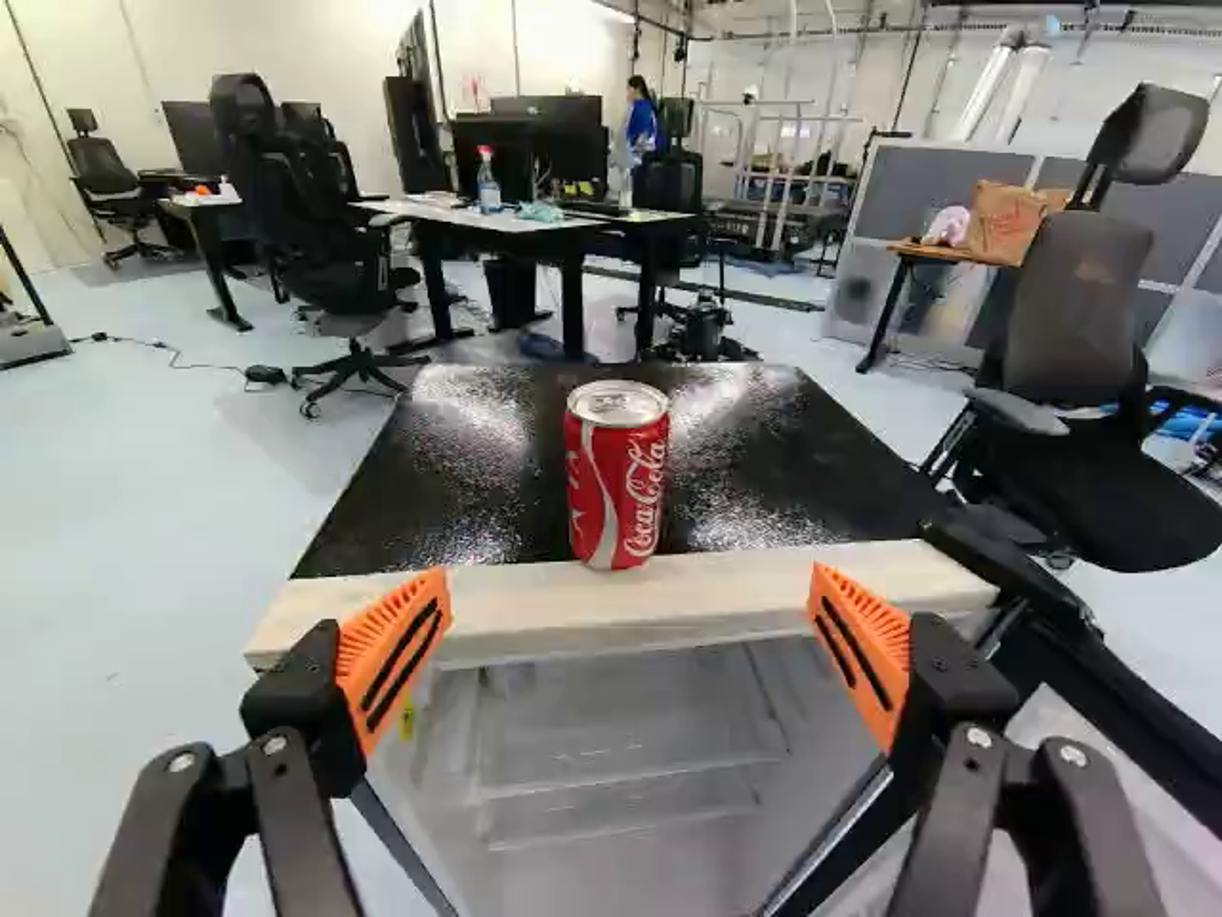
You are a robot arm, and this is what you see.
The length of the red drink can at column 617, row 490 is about 112 millimetres.
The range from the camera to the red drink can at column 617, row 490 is 246 millimetres.
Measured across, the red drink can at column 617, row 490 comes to 55 millimetres.
